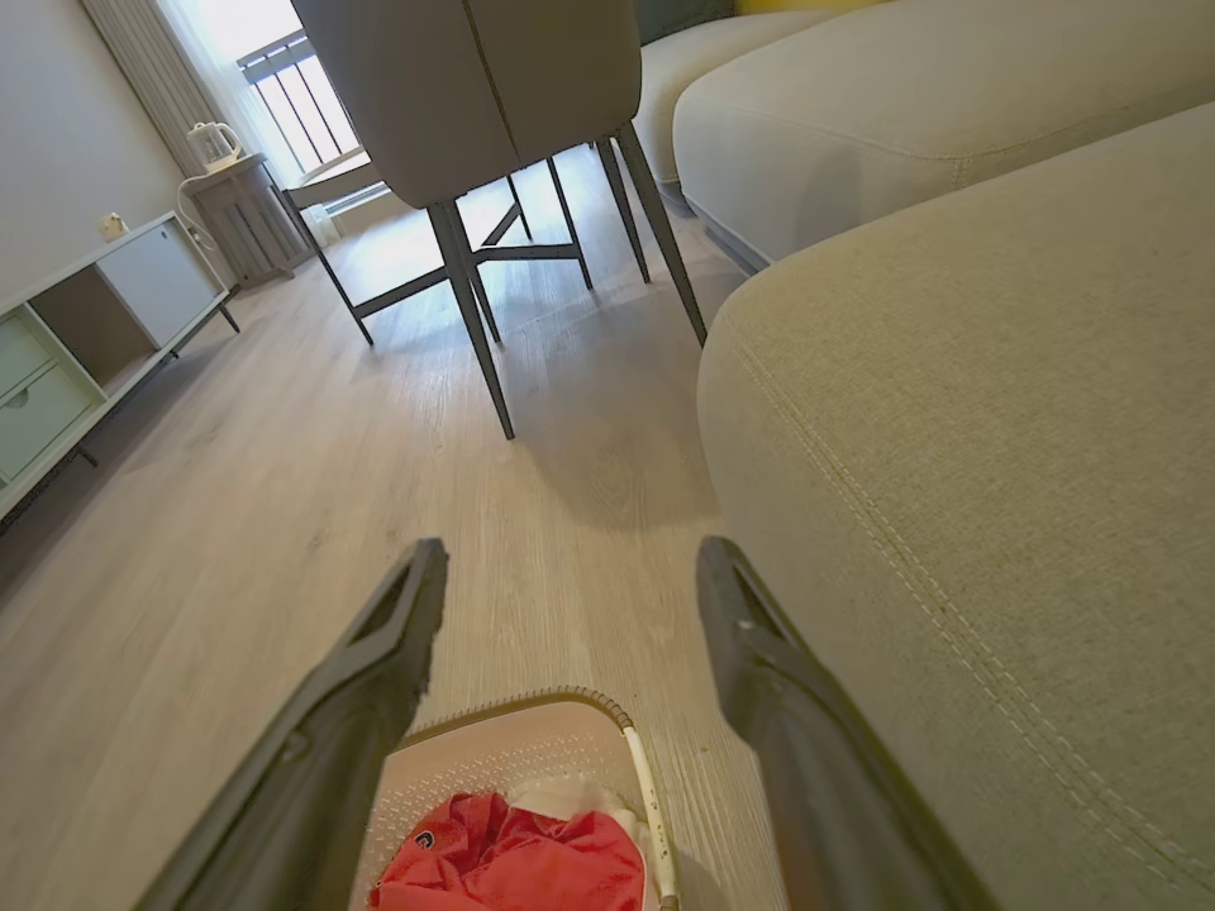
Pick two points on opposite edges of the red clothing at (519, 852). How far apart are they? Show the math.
Physical size ~ 19.2 cm
Opposite edges: (398, 852), (638, 852)
Size in pixels = 638 - 398 = 240 px
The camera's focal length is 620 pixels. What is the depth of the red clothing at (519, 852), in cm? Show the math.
Depth = focal length * physical size / size in pixels = 620 * 19.2 / 240 = 49.6 cm
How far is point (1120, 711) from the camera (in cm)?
19.9
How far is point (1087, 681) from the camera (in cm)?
20.8
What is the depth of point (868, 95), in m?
0.836
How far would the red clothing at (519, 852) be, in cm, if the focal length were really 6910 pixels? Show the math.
Depth = focal length * physical size / size in pixels = 6910 * 19.2 / 240 = 552.8 cm
